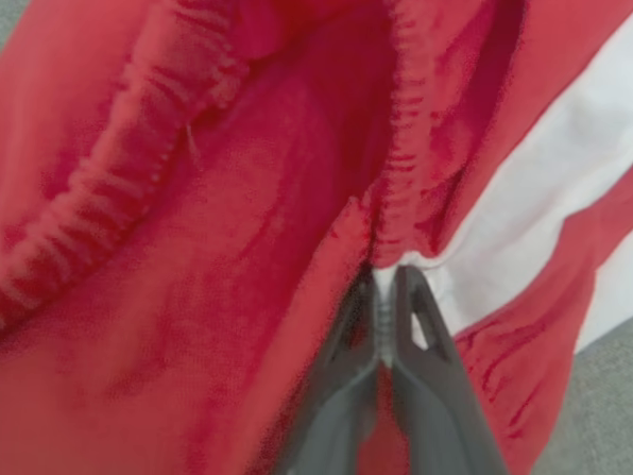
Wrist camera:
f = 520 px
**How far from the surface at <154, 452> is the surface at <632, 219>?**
14 cm

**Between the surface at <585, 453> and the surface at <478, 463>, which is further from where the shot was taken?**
the surface at <585, 453>

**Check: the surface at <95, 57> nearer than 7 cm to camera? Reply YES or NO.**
NO

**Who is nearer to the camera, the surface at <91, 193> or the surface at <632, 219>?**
the surface at <91, 193>

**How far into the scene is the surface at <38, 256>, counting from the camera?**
10 cm

